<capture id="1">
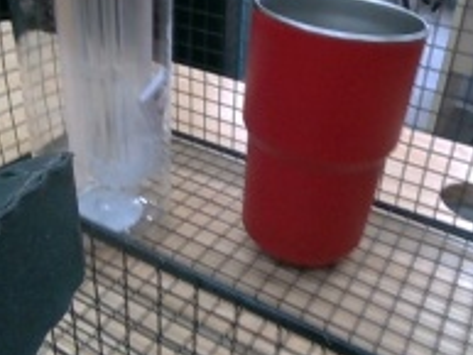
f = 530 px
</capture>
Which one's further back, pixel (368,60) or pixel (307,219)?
pixel (307,219)
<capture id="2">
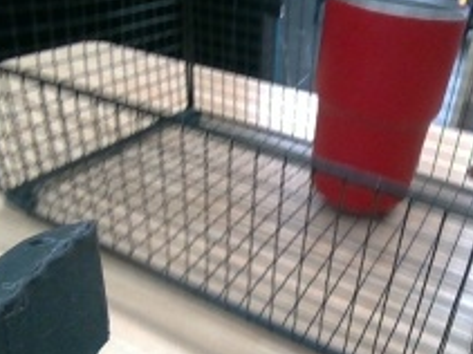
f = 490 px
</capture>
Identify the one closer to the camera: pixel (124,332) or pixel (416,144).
pixel (124,332)
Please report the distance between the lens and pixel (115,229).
about 12.6 inches
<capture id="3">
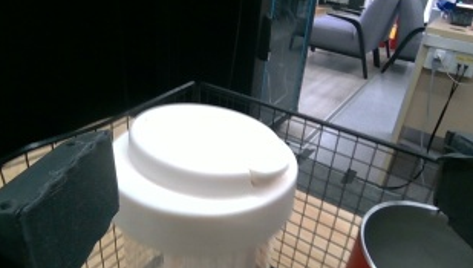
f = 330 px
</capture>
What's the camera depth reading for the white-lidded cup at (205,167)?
about 4.9 inches
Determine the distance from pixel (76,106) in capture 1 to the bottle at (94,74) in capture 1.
about 0.7 inches
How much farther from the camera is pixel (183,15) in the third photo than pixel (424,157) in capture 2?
36.9 inches
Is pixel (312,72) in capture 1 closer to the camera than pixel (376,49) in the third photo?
yes
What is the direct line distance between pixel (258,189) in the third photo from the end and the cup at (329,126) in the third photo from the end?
about 2.4 inches
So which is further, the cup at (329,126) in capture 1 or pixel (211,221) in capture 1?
pixel (211,221) in capture 1
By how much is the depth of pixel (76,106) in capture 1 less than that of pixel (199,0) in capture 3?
40.8 inches
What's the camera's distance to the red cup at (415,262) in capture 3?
about 7.8 inches
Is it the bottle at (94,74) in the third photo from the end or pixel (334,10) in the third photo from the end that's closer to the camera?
the bottle at (94,74) in the third photo from the end
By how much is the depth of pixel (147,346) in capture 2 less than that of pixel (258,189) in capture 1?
1.7 inches
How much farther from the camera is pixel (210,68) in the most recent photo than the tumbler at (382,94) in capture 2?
43.4 inches
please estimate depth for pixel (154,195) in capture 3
about 4.8 inches
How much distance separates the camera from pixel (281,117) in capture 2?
about 19.2 inches
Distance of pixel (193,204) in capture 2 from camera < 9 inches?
no
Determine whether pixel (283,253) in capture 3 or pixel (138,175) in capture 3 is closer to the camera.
pixel (138,175) in capture 3
